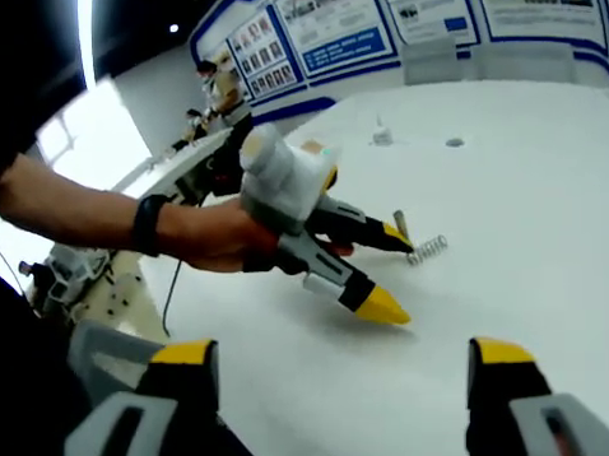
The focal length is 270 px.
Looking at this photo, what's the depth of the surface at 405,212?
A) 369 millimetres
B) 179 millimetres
A
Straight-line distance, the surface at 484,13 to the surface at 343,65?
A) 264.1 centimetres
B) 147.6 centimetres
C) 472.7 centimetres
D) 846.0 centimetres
B
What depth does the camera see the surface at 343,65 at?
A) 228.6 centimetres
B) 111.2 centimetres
A
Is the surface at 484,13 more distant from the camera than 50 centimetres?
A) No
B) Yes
B
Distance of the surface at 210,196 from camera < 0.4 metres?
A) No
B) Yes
A
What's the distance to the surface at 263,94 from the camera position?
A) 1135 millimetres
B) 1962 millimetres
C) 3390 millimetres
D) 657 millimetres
C
